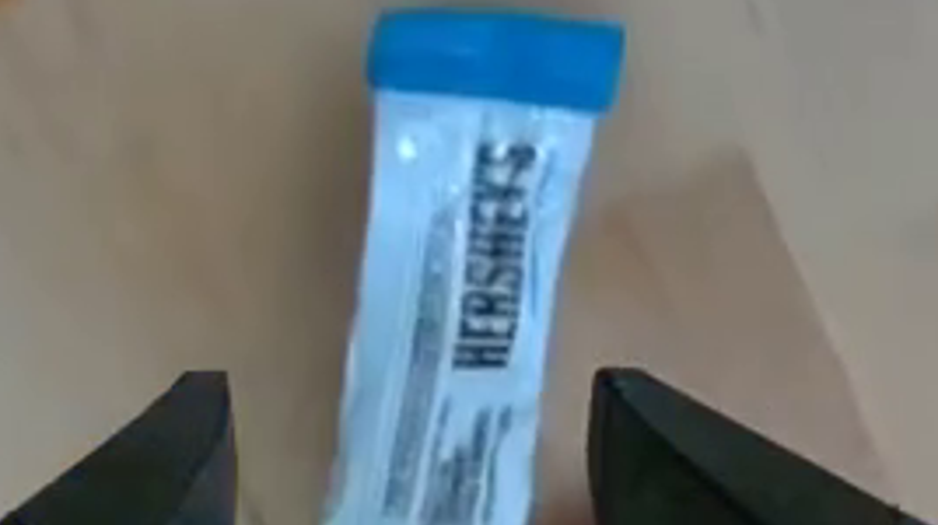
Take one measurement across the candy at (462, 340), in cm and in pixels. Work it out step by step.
Real span ≈ 2.7 cm
Endpoints: (350, 326), (548, 351)
Span in the image = √((548 - 350)² + (351 - 326)²) = 200 px
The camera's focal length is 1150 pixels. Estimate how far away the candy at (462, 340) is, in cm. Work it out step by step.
Distance = focal length · real span / span in the image = 1150 · 2.7 / 200 = 15.5 cm
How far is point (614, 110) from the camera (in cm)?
16.1
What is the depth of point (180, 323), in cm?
17.2
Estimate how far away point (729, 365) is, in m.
0.167
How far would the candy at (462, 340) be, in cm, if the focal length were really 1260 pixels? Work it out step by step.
Distance = focal length · real span / span in the image = 1260 · 2.7 / 200 = 17.0 cm
